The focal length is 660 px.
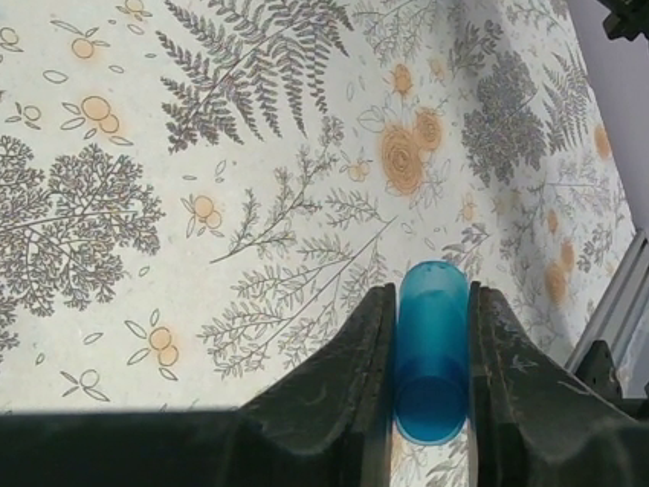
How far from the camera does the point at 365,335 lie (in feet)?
0.363

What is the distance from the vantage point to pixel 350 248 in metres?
0.374

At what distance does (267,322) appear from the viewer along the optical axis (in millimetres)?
326

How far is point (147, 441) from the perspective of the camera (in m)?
0.036

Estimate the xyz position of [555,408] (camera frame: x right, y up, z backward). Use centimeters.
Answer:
(2.7, -2.0, -7.6)

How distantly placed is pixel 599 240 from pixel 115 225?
1.660 feet

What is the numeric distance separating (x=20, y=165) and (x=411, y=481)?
0.866ft

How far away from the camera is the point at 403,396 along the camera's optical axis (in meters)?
0.113

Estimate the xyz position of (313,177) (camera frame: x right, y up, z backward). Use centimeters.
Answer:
(-0.4, 3.6, -36.0)

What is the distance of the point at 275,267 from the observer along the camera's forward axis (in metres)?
0.335

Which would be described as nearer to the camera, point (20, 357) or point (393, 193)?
point (20, 357)

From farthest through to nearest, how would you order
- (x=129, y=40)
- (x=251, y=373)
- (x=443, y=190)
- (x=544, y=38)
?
1. (x=544, y=38)
2. (x=443, y=190)
3. (x=251, y=373)
4. (x=129, y=40)

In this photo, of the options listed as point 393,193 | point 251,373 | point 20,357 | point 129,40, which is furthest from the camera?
point 393,193

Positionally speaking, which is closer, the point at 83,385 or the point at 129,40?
the point at 83,385

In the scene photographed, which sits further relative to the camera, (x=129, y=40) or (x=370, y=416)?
(x=129, y=40)

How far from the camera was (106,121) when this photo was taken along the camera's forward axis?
28.2 cm

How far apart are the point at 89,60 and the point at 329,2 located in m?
0.158

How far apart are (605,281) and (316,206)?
404mm

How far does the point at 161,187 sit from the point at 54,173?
43 mm

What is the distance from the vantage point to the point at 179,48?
0.310 meters

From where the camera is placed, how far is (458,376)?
0.113 m

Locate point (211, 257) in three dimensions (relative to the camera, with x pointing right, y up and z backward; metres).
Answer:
(-0.049, -0.006, -0.309)

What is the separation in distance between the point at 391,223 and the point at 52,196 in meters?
0.197
